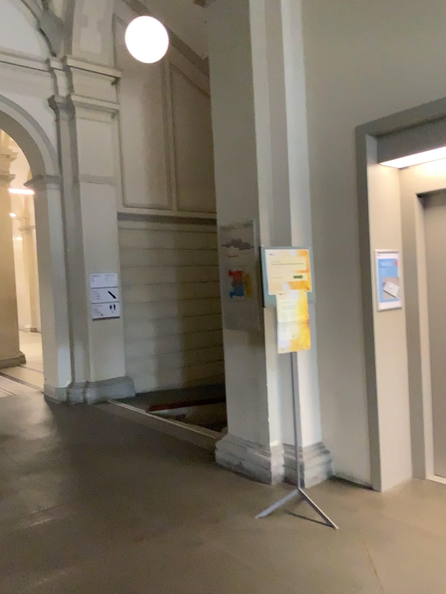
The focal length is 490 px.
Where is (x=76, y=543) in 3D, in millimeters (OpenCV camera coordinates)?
(-911, 1585, 3102)

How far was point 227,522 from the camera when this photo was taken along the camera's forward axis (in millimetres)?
3285

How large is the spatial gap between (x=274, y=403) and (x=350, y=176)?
1.85 meters

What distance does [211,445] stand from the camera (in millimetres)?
4828

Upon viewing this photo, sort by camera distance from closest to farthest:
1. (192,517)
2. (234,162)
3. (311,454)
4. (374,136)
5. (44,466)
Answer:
(192,517) → (374,136) → (311,454) → (234,162) → (44,466)

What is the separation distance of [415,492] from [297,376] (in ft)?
3.91

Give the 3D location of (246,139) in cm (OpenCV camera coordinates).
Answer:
(20, -126, 410)

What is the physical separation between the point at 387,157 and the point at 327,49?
3.41ft

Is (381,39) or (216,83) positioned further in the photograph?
(216,83)

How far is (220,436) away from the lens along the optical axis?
493 cm

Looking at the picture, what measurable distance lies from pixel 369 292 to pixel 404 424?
1.11 m

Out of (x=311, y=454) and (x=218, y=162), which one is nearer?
(x=311, y=454)

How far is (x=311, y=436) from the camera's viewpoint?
3.91 metres

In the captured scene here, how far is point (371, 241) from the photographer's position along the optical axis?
3.59 meters

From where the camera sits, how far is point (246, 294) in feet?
13.6

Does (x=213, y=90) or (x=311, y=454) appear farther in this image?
(x=213, y=90)

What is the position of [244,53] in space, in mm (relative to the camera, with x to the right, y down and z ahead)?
(180, -1949, 4062)

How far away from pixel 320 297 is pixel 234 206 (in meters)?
1.04

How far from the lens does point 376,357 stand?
3609 mm

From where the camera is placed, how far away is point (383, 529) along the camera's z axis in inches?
123

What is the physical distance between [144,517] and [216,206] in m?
2.51

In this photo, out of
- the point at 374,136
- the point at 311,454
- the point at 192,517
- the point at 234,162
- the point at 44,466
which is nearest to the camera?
the point at 192,517

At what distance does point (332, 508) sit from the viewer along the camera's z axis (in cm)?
342
